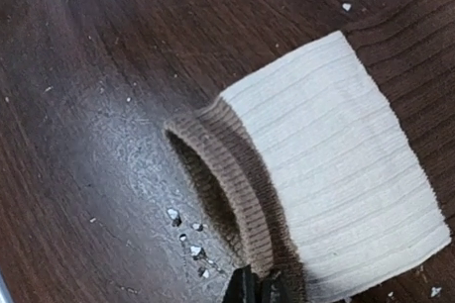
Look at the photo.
left or right of the gripper, the limp cream sock @ (x=342, y=161)?
Right
if the hand moves 0.89 centimetres straight ahead, does it still fall short of the limp cream sock @ (x=342, y=161)
Yes
How far above or below the gripper's pointing line does the limp cream sock @ (x=342, y=161) sit in the in-hand camera? Use centimetres. A rough figure will do.
Up: 3 centimetres
